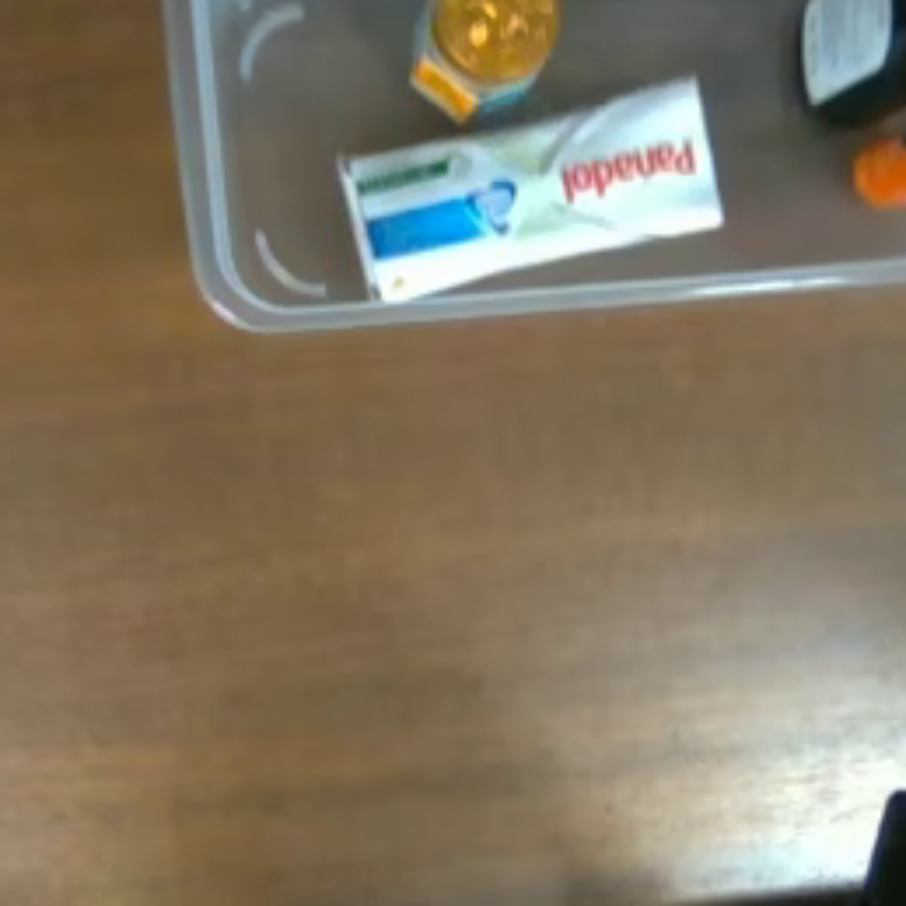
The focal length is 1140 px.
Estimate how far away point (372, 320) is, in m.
0.38
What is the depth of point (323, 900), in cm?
41.9
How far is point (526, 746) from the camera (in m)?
0.42
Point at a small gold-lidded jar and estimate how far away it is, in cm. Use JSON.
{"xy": [491, 12], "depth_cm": 34.9}
